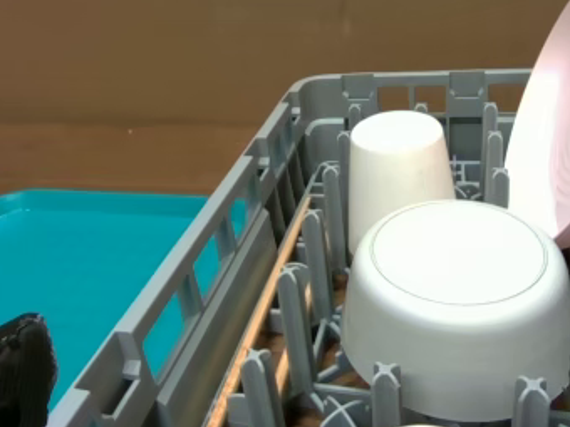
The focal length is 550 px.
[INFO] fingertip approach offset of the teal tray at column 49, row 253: 31 centimeters.
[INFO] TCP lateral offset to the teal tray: Left: 23 centimeters.
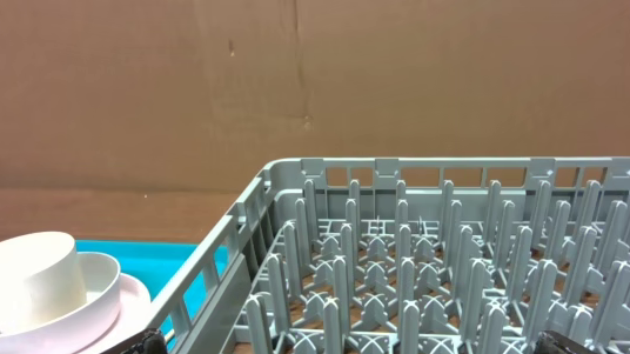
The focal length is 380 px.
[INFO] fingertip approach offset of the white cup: 17 centimeters.
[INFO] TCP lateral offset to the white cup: Left: 24 centimeters.
